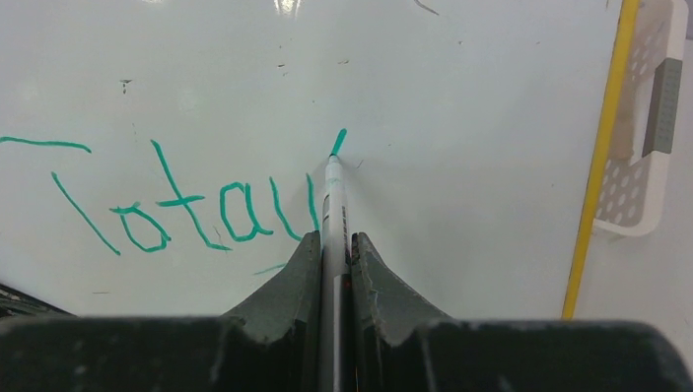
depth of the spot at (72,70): 18.1 centimetres
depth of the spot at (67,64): 18.0 centimetres
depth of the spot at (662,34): 31.8 centimetres
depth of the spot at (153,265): 24.1 centimetres
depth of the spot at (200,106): 18.7 centimetres
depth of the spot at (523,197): 20.3 centimetres
